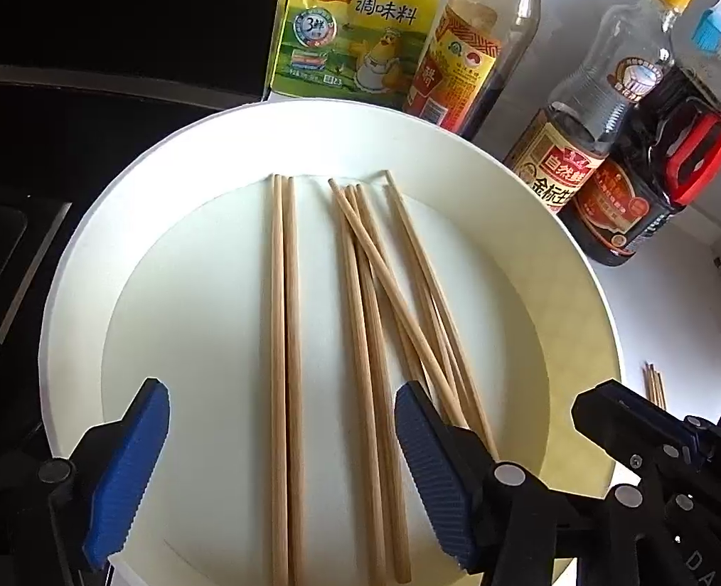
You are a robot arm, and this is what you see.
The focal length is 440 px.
From where the camera stands, is the white plate located at (82,262) or the spot at (370,210) closer?
The white plate located at (82,262), I think.
how far the yellow seasoning pouch located at (361,14) from the white plate located at (82,262)
Answer in millimeters.
297 mm
I want to know how far the yellow seasoning pouch located at (361,14) is from the camera. Answer in millimeters.
That's 312 mm.
Please give distance of the spot at (575,200) from the spot at (338,291). Answer in millimeters.
About 262 mm.
